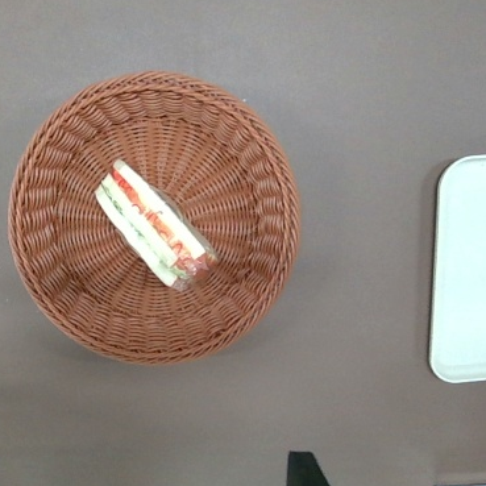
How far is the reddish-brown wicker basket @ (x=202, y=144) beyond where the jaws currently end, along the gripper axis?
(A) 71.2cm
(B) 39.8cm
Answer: (B) 39.8cm
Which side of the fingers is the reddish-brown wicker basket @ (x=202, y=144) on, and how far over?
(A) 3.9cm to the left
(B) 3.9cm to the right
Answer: (B) 3.9cm to the right
